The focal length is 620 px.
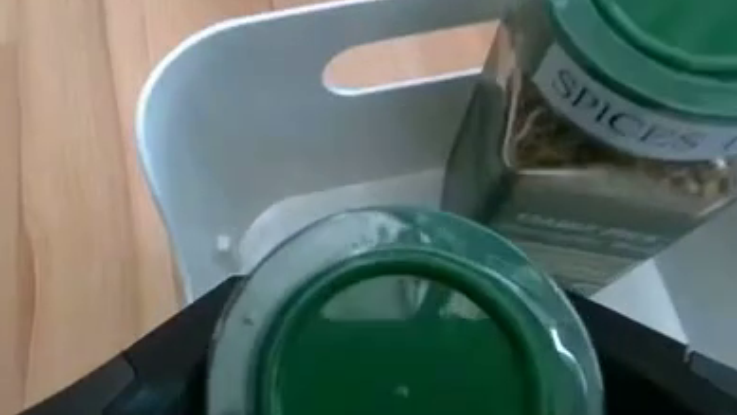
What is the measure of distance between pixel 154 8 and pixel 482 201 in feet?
0.52

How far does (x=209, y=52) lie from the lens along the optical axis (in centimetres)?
12.8

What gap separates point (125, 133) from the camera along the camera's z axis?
20.1 cm

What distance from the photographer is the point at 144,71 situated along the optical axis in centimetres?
21.1

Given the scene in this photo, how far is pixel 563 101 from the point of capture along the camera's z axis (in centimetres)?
9.5

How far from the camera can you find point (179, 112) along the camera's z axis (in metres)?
0.13

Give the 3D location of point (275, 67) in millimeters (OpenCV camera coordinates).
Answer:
(-21, -32, 139)

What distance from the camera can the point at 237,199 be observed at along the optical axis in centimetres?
17.2

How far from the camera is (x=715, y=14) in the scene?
0.294ft

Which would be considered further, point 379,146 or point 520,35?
point 379,146

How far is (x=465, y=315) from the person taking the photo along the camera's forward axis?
6.9 cm

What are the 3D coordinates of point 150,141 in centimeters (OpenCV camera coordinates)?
(-4.4, -1.3, 12.1)

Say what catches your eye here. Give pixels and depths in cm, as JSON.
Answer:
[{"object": "green-capped spice jar", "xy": [400, 376], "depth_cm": 6.6}, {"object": "white bowl", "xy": [260, 90], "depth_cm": 14.3}]

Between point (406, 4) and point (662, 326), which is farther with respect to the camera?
point (662, 326)

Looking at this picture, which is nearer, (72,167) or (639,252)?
(639,252)

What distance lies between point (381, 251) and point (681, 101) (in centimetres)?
4.7

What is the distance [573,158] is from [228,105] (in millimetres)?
78

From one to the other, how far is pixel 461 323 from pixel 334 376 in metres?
0.01
